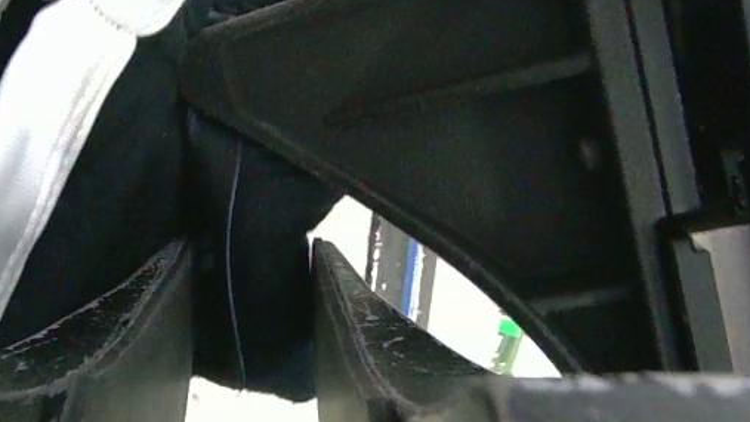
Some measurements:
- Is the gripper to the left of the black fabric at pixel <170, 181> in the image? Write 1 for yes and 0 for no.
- 0
